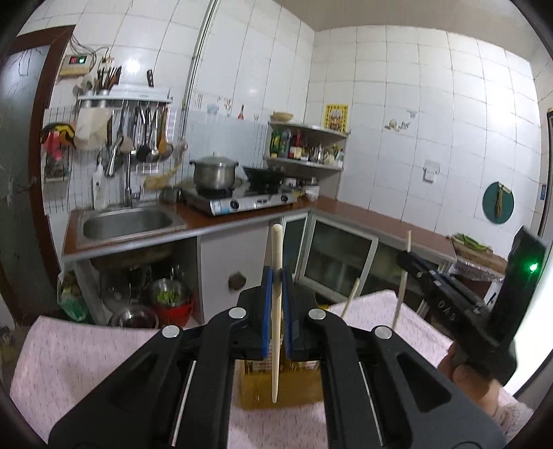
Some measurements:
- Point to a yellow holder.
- (302, 388)
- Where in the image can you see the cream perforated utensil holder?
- Not visible
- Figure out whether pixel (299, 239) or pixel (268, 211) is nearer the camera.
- Pixel (268, 211)
